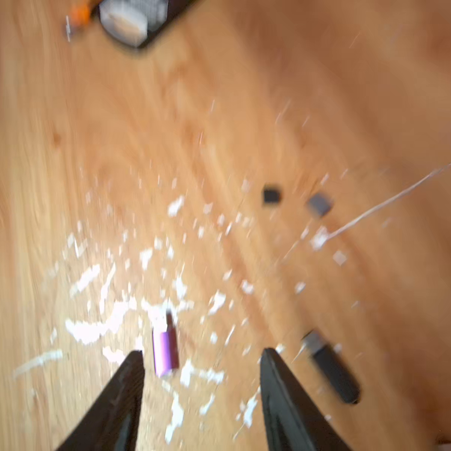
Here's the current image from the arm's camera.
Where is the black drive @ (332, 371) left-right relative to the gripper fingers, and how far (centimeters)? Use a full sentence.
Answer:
The side-to-side move that centers the gripper on the black drive @ (332, 371) is 10.1 cm right.
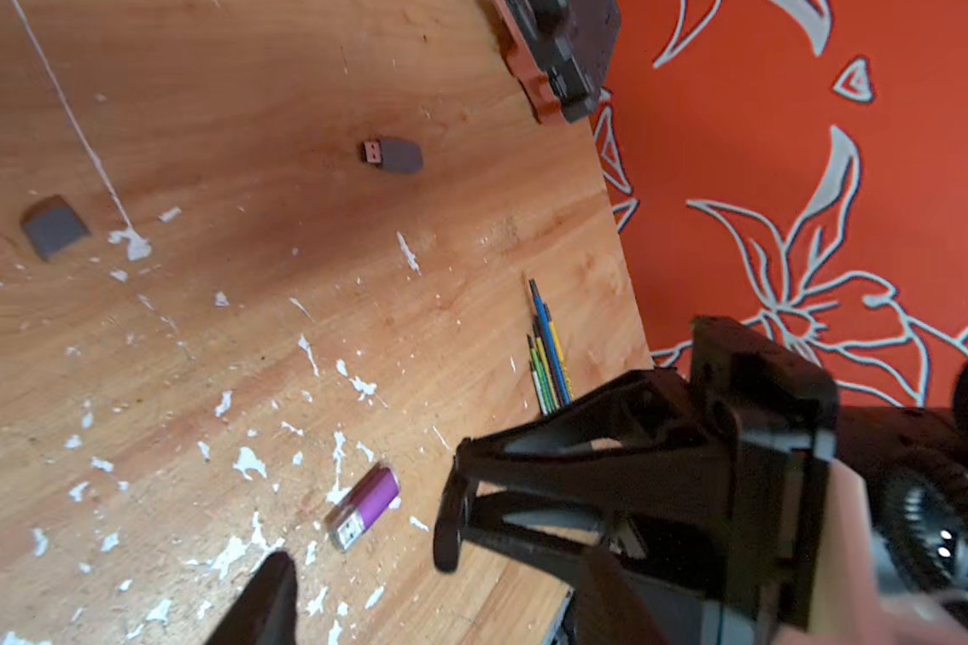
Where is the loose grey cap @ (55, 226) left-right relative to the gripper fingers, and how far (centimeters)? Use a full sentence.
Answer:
The side-to-side move that centers the gripper on the loose grey cap @ (55, 226) is 14.7 cm left.
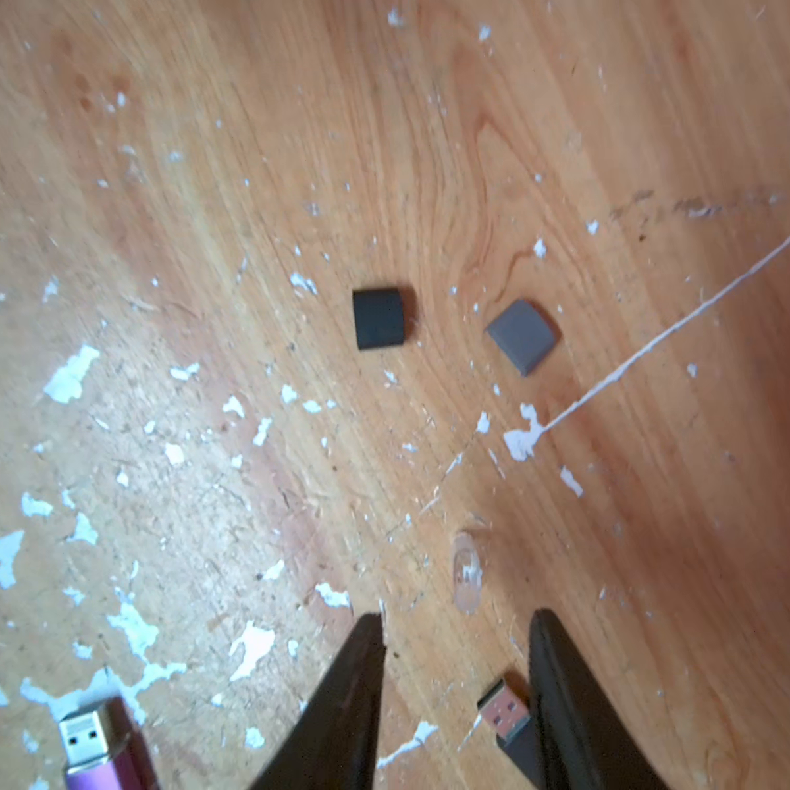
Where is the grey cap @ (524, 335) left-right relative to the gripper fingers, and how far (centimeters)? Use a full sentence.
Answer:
The side-to-side move that centers the gripper on the grey cap @ (524, 335) is 1.9 cm right.
